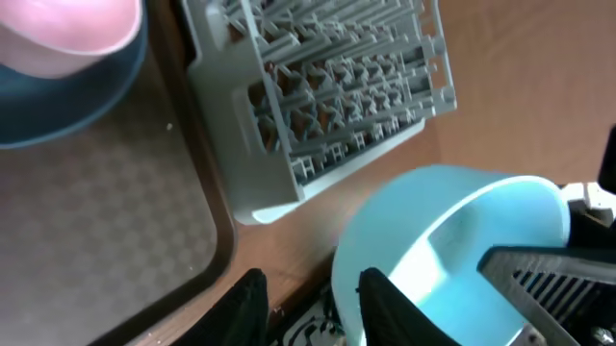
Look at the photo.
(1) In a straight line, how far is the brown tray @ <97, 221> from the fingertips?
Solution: 21.6 centimetres
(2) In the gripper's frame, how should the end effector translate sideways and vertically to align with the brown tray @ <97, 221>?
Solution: 16.3 centimetres left; 6.6 centimetres down
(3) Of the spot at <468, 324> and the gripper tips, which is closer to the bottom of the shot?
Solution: the spot at <468, 324>
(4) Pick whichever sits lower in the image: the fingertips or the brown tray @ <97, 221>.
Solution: the fingertips
